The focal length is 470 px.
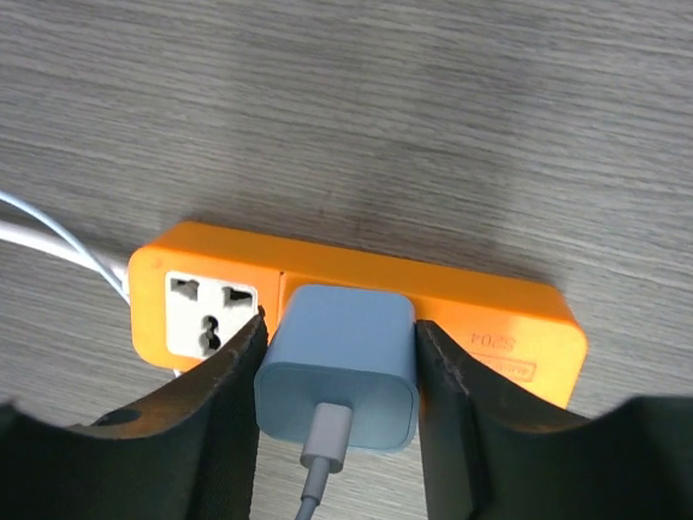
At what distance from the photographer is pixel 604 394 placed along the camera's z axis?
7.35 inches

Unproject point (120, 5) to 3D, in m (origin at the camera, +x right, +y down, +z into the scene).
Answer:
(-0.079, -0.089, 0.167)

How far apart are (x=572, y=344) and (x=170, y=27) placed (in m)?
0.174

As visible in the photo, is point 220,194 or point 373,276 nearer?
point 373,276

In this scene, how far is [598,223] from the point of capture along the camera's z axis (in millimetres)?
165

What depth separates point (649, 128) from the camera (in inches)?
6.00

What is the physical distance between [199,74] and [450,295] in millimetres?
118

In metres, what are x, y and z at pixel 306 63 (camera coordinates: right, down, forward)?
(-0.014, -0.068, 0.164)

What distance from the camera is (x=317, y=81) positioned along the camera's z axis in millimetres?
165

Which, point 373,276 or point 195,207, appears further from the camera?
point 195,207

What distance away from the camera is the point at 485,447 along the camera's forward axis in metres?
0.068

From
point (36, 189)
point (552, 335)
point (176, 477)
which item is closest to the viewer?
point (176, 477)

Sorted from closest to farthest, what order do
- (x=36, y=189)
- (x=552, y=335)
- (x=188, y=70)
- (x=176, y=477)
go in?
(x=176, y=477), (x=552, y=335), (x=188, y=70), (x=36, y=189)

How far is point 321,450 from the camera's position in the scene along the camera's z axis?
0.108 metres

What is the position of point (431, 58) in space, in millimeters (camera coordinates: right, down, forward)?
(28, -67, 157)

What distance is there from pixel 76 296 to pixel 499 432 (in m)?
0.208

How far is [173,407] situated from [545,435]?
0.194 ft

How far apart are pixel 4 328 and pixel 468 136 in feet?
0.752

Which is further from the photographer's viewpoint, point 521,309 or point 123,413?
point 521,309

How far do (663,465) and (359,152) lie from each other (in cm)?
14.8

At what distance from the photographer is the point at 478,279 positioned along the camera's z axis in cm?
17.0

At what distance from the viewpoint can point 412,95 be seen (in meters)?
0.161

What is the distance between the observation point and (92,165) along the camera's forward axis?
190 millimetres
